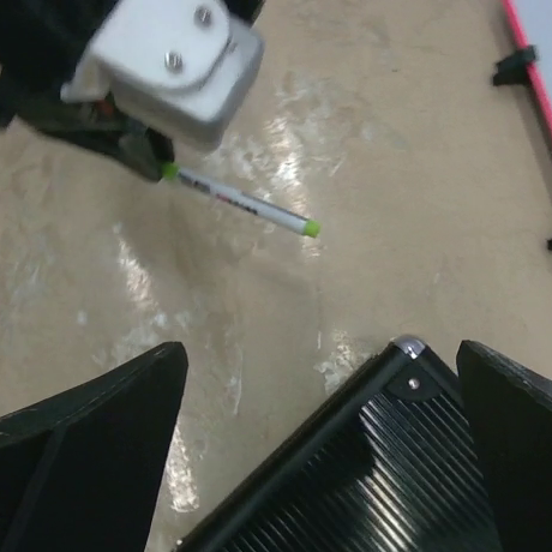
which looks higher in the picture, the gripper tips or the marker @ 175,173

The marker @ 175,173 is higher in the picture.

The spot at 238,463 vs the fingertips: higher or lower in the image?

In the image, the spot at 238,463 appears lower than the fingertips.

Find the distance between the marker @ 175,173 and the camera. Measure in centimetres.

It's about 30.1 centimetres away.

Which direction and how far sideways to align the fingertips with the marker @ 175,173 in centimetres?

Looks like 9.4 centimetres left.

